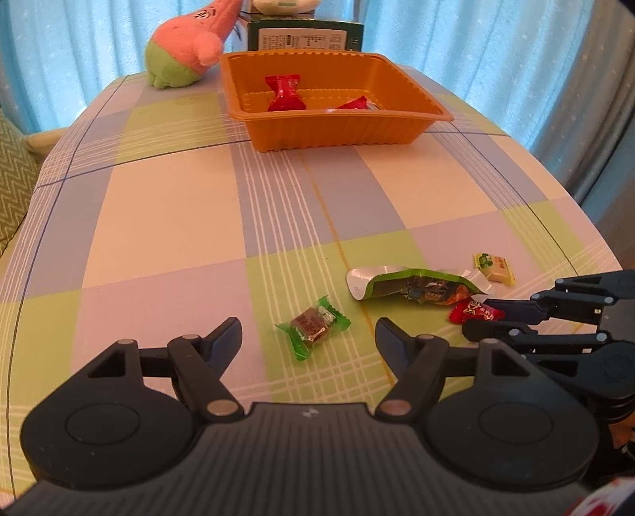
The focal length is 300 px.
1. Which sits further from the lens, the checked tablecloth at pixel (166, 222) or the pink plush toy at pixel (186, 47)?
Probably the pink plush toy.
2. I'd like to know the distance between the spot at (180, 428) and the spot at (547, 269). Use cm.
I get 35.8 cm.
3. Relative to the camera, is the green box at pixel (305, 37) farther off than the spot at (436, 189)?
yes
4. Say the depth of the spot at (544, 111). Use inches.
The spot at (544, 111) sits about 28.6 in away.
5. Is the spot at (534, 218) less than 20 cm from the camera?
no
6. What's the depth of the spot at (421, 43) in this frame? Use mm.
That's 662 mm.
